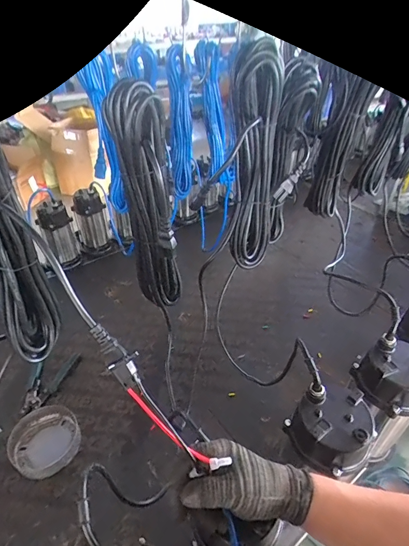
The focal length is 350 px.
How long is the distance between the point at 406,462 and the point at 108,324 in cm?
138.9

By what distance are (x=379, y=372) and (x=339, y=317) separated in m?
0.445

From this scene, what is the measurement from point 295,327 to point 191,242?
57.1cm

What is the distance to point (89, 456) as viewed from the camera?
741 mm

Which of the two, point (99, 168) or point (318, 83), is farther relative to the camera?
point (99, 168)

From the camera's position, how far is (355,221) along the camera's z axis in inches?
56.71

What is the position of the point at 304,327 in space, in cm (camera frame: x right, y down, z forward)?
(30.1, 16.6, 106.2)

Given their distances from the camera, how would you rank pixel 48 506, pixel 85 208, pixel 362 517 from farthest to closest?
1. pixel 85 208
2. pixel 48 506
3. pixel 362 517

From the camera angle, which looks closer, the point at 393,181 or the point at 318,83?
the point at 318,83

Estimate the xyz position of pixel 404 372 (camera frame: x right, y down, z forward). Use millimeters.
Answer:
(336, 168, 594)

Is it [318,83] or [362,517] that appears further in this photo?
[318,83]

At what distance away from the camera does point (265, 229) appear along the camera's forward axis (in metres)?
0.655

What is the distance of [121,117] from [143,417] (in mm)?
656

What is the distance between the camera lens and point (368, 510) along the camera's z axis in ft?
1.267

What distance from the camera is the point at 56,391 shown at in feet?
2.848

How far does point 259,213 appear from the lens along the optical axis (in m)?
0.626

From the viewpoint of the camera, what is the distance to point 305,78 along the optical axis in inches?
22.09

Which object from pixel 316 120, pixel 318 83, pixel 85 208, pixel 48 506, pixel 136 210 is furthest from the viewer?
pixel 85 208

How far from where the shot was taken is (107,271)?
1.341 m

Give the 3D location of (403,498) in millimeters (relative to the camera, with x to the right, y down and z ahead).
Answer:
(222, 251, 393)

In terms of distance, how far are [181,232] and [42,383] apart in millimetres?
781

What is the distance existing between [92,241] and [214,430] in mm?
791

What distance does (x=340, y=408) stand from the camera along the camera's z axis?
550mm
